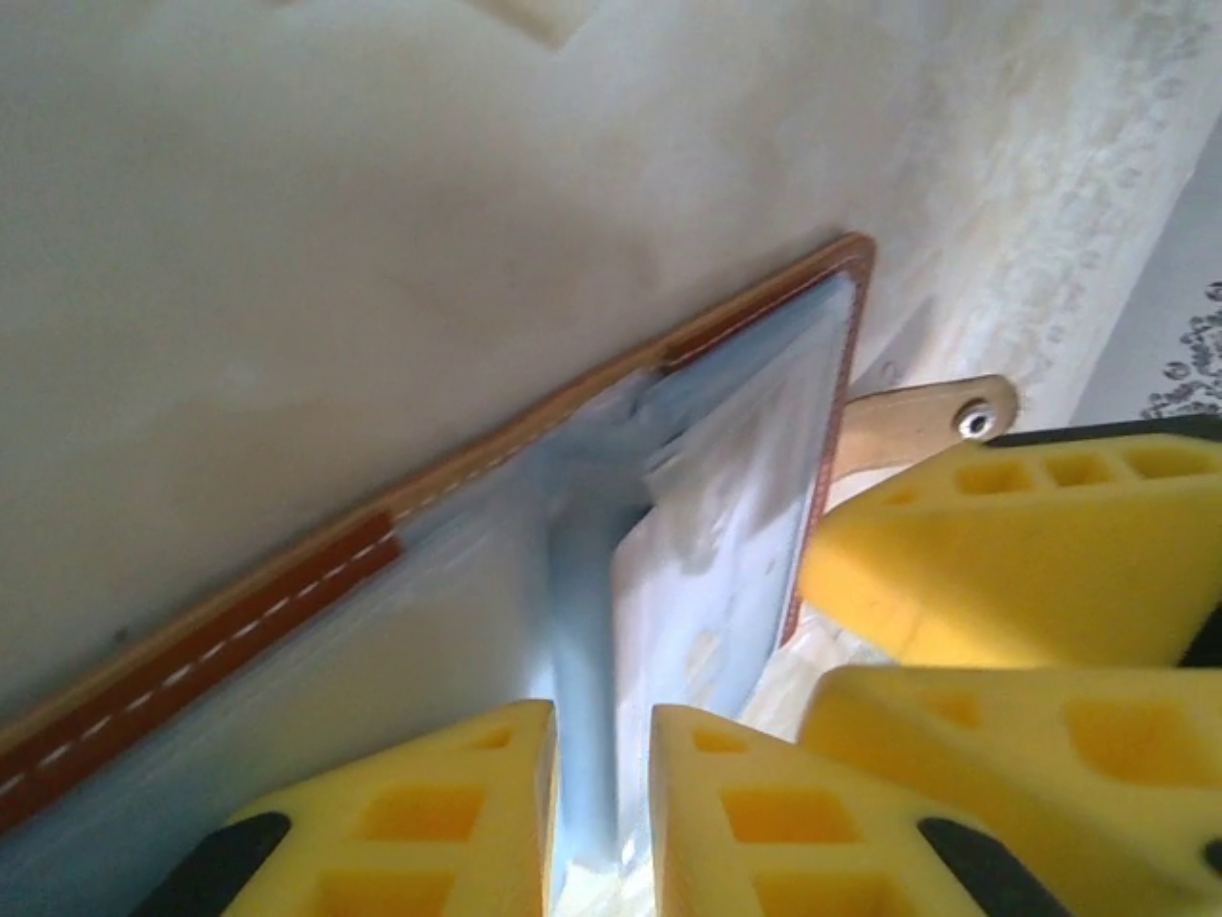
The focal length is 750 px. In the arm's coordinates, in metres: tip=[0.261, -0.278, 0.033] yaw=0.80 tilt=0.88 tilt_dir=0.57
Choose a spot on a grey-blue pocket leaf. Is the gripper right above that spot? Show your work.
Grey-blue pocket leaf: pixel (583, 631)
Where the gripper would land: (536, 687)
Error right in the picture: about 0.006 m
Error up in the picture: about 0.008 m
Picture right, in the arm's axes = (cos(yaw), sin(yaw)) = (cos(0.80), sin(0.80)) = (0.697, 0.717)
Picture up, in the arm's axes = (-sin(yaw), cos(yaw)) = (-0.717, 0.697)
Move = error right * picture right + error up * picture up = 0.006 * (0.697, 0.717) + 0.008 * (-0.717, 0.697) = (-0.002, 0.010) m
Target = tip + move = (0.261, -0.278) + (-0.002, 0.010) = (0.259, -0.268) m
Length of the move = sqrt((-0.002)^2 + 0.010^2) = 0.010 m
Lined up (within 0.02 m)? 0.010 < 0.02, so yes
